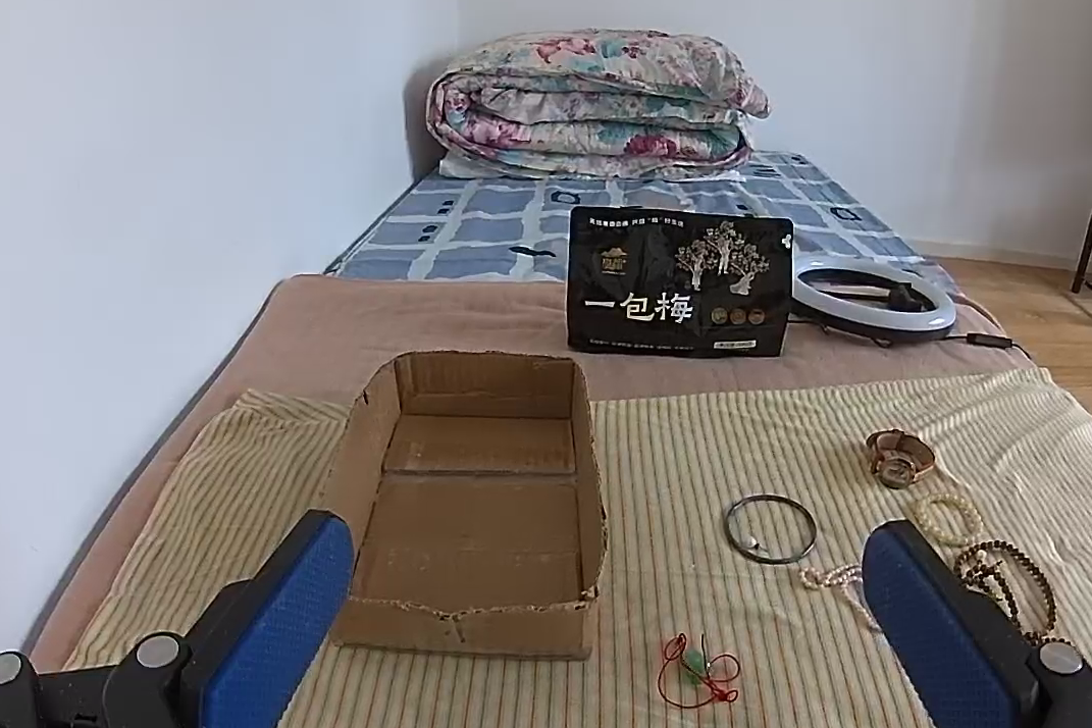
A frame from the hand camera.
Query: To centre the watch in the photo, should the watch be slid right or left, as seen from the camera?
A: left
B: right
Result: A
Query: A vertical line starts at the photo's centre and slides sideways. To cross the watch before reaching a side edge, which way should it slide, left or right?
A: left
B: right
Result: B
